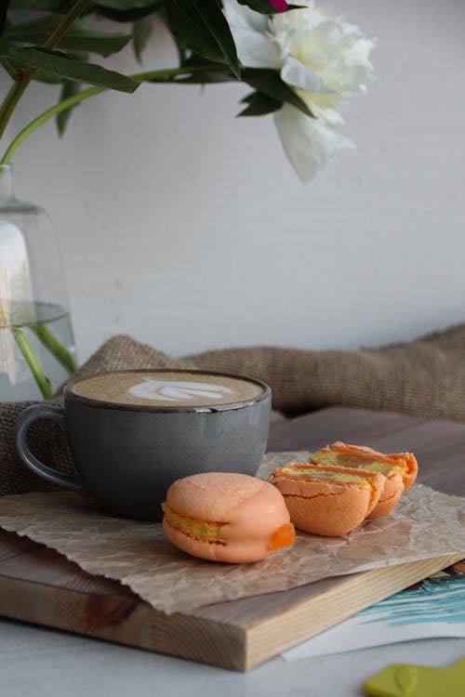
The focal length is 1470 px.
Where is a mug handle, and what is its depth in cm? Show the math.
Location: (32, 458)
Edges: (28, 407), (59, 485)
Span in pixels = sqrt((59 - 28)^2 + (485 - 407)^2) = 84 px
Real span: about 3.9 cm
Distance = focal length * real span / span in pixels = 1470 * 3.9 / 84 = 68.2 cm
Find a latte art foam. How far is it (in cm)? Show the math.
Location: (166, 388)
Edges: (72, 387), (263, 390)
Span in pixels = sqrt((263 - 72)^2 + (390 - 387)^2) = 191 px
Real span: about 9.1 cm
Distance = focal length * real span / span in pixels = 1470 * 9.1 / 191 = 70.0 cm
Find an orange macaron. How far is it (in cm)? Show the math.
Location: (226, 517)
Edges: (162, 507), (293, 527)
Span in pixels = sqrt((293 - 162)^2 + (527 - 507)^2) = 133 px
Real span: about 5.5 cm
Distance = focal length * real span / span in pixels = 1470 * 5.5 / 133 = 60.8 cm
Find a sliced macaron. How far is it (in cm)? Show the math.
Location: (327, 496)
Edges: (268, 480), (378, 501)
Span in pixels = sqrt((378 - 268)^2 + (501 - 480)^2) = 112 px
Real span: about 4.9 cm
Distance = focal length * real span / span in pixels = 1470 * 4.9 / 112 = 64.3 cm
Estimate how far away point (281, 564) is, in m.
0.614
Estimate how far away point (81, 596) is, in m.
0.592
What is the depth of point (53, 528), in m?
0.655
